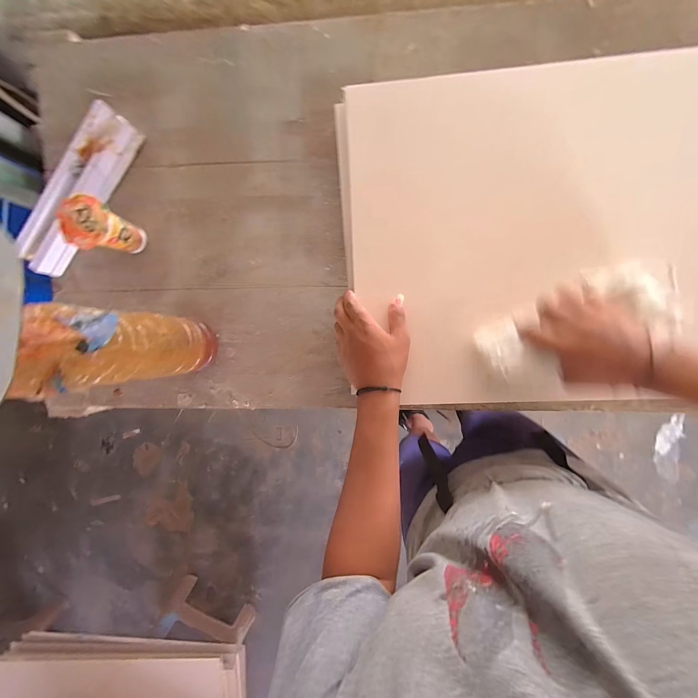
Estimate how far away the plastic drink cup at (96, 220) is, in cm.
47.1
